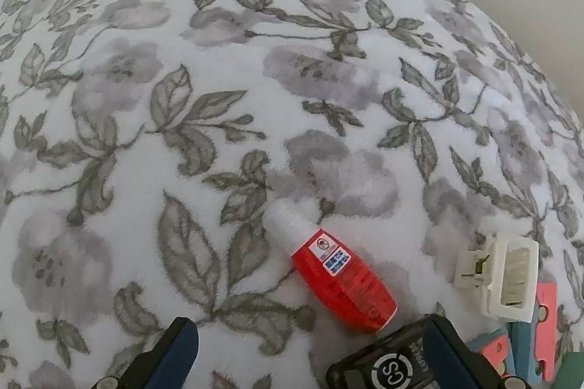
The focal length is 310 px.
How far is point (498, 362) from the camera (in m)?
0.142
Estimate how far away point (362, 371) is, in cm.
11.9
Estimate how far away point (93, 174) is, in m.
0.136
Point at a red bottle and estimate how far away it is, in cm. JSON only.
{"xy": [341, 281], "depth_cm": 13.4}
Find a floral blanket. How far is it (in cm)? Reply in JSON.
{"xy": [190, 61], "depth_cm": 16.3}
